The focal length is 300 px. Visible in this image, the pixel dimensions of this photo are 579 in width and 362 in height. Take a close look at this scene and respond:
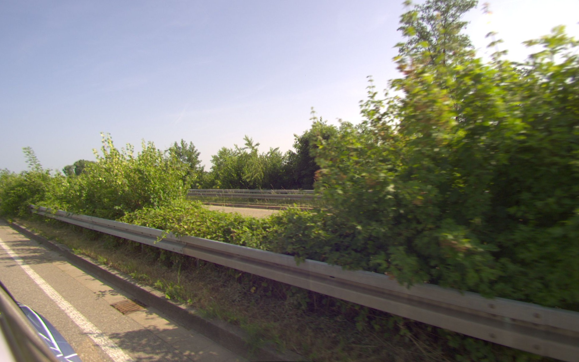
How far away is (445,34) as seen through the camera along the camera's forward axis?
1368mm

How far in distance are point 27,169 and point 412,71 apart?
656 inches

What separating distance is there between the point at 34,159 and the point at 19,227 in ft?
13.2

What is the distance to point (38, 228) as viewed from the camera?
390 inches

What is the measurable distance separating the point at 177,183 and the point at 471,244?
19.5 ft

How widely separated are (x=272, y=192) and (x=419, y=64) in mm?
16786

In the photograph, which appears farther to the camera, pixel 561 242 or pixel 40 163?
pixel 40 163

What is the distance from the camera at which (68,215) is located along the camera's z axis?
26.5 ft

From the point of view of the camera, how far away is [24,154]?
1323 centimetres

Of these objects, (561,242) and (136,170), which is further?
(136,170)

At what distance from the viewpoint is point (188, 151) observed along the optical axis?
35.8 meters

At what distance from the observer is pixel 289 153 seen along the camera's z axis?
22675mm

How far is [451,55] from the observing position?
1348 millimetres

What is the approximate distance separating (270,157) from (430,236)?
23.1m

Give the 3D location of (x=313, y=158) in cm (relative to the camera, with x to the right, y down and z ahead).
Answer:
(181, -134, 1908)

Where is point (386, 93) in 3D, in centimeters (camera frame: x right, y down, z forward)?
(110, -90, 325)

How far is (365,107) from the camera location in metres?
3.25

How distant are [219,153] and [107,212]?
28.3 m

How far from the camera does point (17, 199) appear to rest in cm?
1344

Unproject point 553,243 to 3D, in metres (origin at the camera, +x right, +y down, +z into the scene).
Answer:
(1.54, 0.35, 1.73)

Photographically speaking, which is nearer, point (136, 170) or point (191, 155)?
point (136, 170)

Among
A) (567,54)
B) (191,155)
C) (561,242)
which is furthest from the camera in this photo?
(191,155)

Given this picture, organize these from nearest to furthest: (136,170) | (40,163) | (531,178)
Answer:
1. (136,170)
2. (40,163)
3. (531,178)
